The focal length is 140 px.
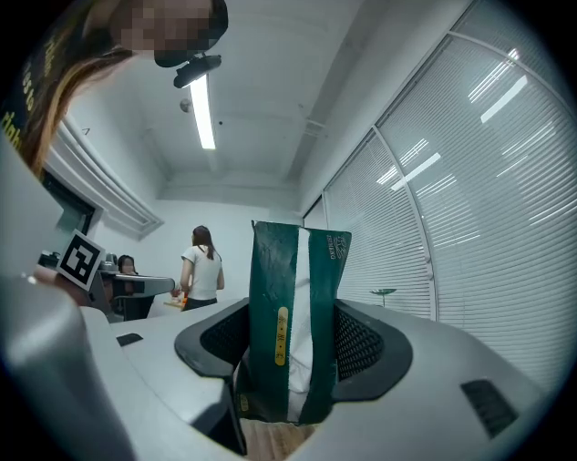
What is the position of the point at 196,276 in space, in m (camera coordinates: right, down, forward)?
(-0.791, 0.395, 1.028)

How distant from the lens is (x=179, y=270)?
1.995 m

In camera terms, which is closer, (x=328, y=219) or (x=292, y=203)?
(x=328, y=219)

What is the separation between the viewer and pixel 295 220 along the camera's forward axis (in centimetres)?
273.8

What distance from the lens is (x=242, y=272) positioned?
2.246 meters

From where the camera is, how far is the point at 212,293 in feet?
3.653

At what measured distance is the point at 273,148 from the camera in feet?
8.047

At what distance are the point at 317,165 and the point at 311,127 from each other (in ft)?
2.246

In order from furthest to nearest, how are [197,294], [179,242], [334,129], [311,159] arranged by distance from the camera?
1. [311,159]
2. [179,242]
3. [334,129]
4. [197,294]

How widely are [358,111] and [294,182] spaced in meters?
2.101

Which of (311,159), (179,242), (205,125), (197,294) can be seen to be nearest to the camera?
(197,294)

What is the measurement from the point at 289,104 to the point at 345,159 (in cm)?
128.3

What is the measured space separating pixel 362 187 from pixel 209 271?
1.639 m

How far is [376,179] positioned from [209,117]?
1.941 meters

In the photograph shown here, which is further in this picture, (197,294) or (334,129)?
(334,129)

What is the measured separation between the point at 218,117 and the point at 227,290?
2863mm

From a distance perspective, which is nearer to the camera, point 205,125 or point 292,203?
point 205,125

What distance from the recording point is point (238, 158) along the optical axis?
2.581 m

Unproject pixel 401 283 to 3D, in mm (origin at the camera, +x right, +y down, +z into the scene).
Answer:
(765, 364, 741)

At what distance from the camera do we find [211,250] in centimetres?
115.9

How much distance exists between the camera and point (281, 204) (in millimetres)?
2862

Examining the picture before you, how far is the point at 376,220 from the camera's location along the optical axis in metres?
1.046

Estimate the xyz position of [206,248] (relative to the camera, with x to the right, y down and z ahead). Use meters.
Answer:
(-0.744, 0.161, 1.142)
